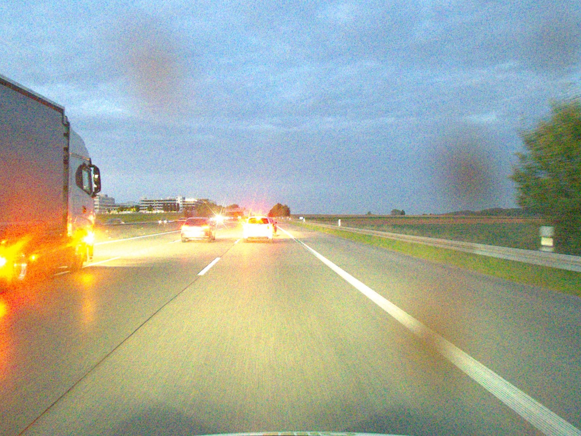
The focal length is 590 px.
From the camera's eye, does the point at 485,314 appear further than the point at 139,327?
Yes

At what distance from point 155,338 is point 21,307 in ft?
11.9

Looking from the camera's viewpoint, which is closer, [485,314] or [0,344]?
[0,344]

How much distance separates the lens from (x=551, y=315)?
933cm

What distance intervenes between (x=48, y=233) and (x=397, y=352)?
9598 mm

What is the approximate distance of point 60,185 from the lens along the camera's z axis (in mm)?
14144

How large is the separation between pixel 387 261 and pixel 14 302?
13074 mm

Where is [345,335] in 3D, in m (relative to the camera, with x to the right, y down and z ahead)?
(0.71, 1.44, 7.56)

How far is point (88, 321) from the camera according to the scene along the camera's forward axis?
852 cm

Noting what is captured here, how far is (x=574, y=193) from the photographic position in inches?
699

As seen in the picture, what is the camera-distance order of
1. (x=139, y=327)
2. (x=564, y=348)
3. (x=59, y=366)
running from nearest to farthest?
(x=59, y=366)
(x=564, y=348)
(x=139, y=327)

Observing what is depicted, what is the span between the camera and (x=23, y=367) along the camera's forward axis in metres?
5.84

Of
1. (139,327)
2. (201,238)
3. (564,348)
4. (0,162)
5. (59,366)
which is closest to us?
(59,366)

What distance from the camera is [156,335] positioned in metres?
7.54

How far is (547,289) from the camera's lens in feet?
42.0

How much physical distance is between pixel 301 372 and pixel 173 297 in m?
5.78

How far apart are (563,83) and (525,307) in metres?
11.1

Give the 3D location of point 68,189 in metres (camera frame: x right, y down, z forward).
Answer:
(-5.64, -0.69, 14.78)

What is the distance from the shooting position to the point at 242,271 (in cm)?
1633

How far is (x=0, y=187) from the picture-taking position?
1100 cm

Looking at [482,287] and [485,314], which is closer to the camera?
[485,314]

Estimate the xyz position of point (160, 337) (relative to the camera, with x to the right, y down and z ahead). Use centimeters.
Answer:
(-163, 143, 734)

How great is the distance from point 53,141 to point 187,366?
9713 mm
